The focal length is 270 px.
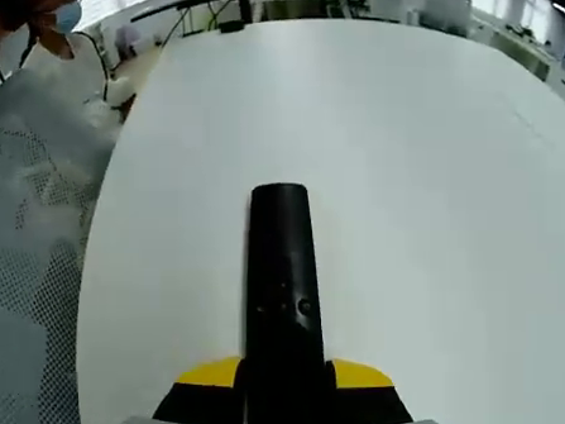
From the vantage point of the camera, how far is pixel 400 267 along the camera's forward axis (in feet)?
0.53

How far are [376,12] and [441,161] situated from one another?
2994 mm

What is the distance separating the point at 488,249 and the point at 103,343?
292 mm

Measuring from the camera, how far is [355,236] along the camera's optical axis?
17.9 centimetres

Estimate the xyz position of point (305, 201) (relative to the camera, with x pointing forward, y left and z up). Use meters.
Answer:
(0.168, -0.014, 0.006)

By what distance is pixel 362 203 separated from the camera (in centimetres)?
19.6

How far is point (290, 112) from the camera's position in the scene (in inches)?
10.77

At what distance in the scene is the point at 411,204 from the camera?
193 mm

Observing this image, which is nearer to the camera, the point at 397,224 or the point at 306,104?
the point at 397,224

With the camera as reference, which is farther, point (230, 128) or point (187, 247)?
point (230, 128)

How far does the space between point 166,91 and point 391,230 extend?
0.35 metres

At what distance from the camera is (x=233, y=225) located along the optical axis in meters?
0.19

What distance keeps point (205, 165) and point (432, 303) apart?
21.1 cm

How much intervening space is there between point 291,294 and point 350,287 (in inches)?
1.95

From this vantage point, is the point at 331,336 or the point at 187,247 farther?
the point at 187,247

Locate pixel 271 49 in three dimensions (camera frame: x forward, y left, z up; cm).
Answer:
(40.8, 2.0, 28.6)

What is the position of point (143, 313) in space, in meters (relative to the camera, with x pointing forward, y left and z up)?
(0.149, 0.092, -0.065)

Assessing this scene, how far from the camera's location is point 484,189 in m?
0.20

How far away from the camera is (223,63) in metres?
0.38

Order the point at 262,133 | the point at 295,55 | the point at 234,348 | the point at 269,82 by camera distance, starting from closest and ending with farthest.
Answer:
1. the point at 234,348
2. the point at 262,133
3. the point at 269,82
4. the point at 295,55

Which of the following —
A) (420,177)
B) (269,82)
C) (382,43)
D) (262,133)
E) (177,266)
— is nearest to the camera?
(177,266)

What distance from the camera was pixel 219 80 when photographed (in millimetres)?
340

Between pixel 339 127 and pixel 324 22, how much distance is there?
501 mm
